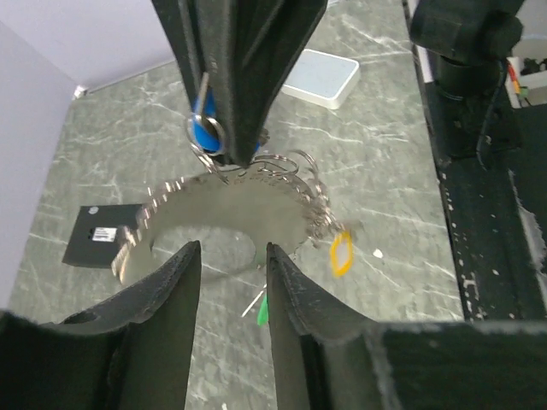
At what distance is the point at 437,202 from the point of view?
1.370 feet

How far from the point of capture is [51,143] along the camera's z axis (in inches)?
29.69

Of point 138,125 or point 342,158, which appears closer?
point 342,158

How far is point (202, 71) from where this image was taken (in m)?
0.130

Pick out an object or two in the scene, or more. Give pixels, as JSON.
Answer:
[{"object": "keyring", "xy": [313, 201]}, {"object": "green-headed key", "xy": [261, 312]}, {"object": "yellow ring", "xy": [340, 254]}]

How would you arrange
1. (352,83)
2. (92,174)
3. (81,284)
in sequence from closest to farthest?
(352,83) → (81,284) → (92,174)

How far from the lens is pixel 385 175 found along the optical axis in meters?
0.453

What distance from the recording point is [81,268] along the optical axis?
22.96 inches

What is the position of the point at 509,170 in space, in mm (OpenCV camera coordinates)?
(246, -36, 399)

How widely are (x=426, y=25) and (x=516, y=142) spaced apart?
158 mm

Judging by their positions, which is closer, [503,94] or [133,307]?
[133,307]

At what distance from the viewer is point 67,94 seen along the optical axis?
81.0cm

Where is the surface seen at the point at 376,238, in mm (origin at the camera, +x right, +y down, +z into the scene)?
(116, 38, 426)

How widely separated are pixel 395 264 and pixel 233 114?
326mm

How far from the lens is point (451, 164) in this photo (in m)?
0.426

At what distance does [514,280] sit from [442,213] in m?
0.092

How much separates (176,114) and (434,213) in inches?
17.89

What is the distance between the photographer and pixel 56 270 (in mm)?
604
